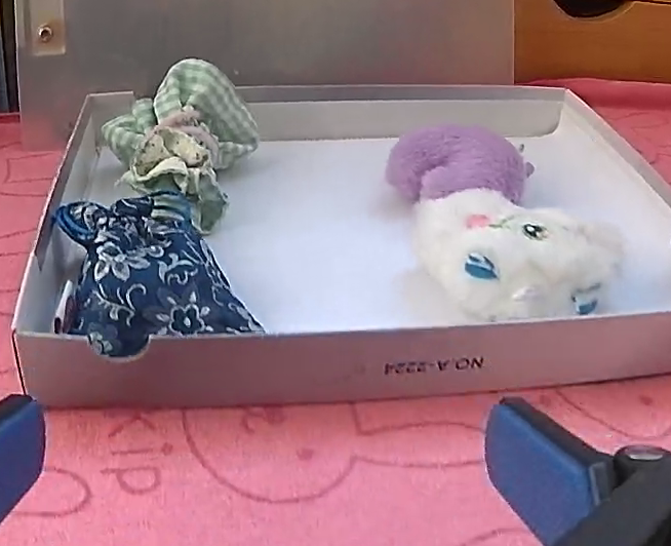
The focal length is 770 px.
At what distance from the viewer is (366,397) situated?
10.67 inches

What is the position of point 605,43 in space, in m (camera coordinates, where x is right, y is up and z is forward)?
(0.204, 0.167, 0.531)

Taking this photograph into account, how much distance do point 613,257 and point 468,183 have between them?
83 millimetres

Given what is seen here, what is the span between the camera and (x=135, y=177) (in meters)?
0.334

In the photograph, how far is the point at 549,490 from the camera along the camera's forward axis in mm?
113

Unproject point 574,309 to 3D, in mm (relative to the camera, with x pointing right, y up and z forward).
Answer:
(95, -15, 296)

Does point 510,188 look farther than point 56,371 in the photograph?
Yes

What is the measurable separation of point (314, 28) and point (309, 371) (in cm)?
26.8

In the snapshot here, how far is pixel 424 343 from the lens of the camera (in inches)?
10.25

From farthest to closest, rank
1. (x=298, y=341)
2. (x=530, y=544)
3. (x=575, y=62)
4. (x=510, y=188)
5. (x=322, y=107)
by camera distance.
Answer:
(x=575, y=62), (x=322, y=107), (x=510, y=188), (x=298, y=341), (x=530, y=544)

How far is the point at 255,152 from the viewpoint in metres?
0.426

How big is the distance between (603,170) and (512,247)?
0.152m

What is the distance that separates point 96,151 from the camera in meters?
0.408

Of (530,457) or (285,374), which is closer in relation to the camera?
(530,457)

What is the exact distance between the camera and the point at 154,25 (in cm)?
43.0

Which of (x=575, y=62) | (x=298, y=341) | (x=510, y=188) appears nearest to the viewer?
(x=298, y=341)

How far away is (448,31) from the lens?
46.6 centimetres

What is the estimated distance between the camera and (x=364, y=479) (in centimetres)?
24.6

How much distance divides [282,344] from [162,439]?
0.172 feet

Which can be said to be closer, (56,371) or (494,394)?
(56,371)

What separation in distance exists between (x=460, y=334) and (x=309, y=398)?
57mm

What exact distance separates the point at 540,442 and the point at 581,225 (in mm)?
209

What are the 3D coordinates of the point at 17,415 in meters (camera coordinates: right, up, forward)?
(-0.053, -0.025, 0.121)
